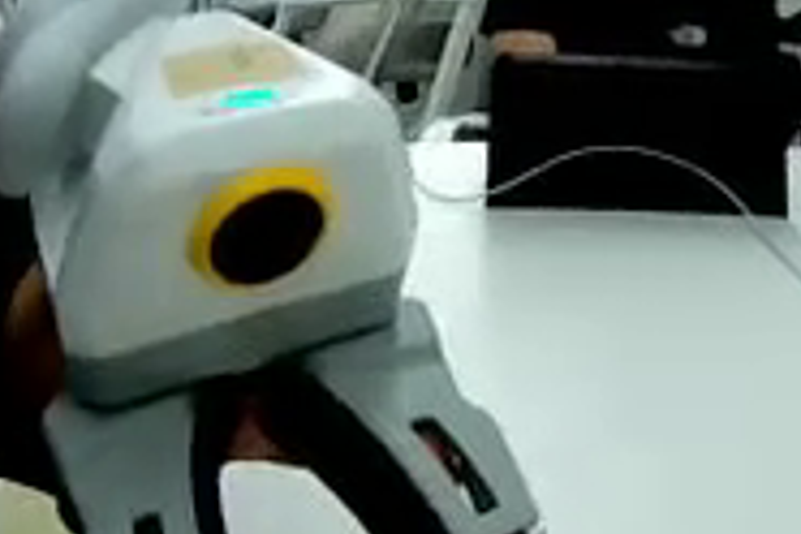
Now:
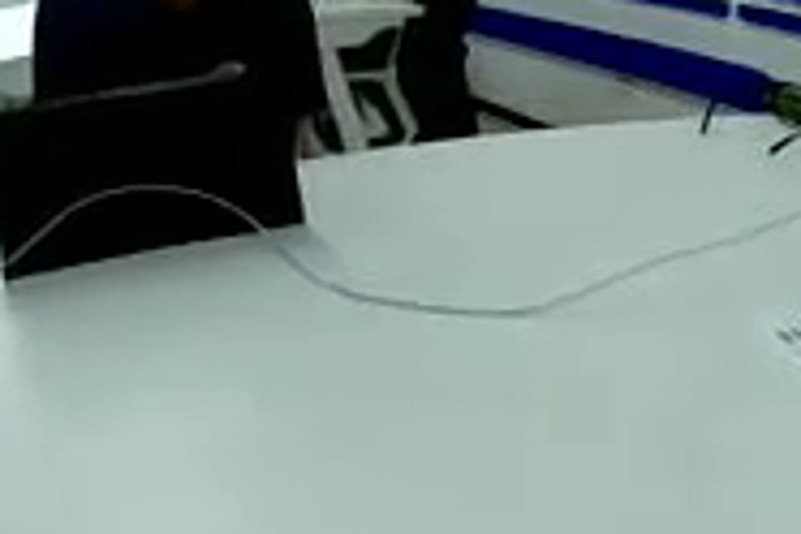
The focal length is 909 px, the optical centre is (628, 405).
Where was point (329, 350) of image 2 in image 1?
out of view
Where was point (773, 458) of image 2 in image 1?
out of view
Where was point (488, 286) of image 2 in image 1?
out of view
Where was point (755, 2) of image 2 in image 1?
out of view
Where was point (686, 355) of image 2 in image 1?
out of view
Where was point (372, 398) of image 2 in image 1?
out of view
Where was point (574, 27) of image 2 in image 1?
out of view
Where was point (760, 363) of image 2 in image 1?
out of view
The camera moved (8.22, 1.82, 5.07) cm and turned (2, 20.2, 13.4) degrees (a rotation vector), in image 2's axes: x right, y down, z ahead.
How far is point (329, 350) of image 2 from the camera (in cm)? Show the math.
Match in image 1: out of view, so can't triangulate
Depth by eye ≈ 45.2 cm
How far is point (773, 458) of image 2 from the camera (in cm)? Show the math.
Match in image 1: out of view, so can't triangulate
Depth by eye ≈ 39.7 cm
